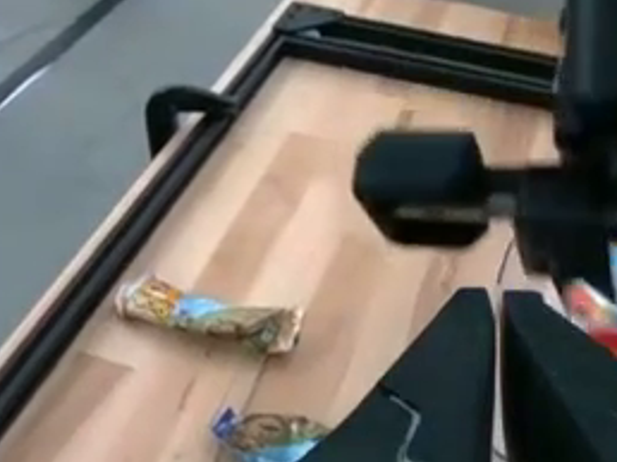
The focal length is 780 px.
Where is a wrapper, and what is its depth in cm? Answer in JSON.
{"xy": [156, 302], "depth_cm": 53.5}
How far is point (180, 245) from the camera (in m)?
0.599
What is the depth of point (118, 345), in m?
0.524
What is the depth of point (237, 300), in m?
0.563
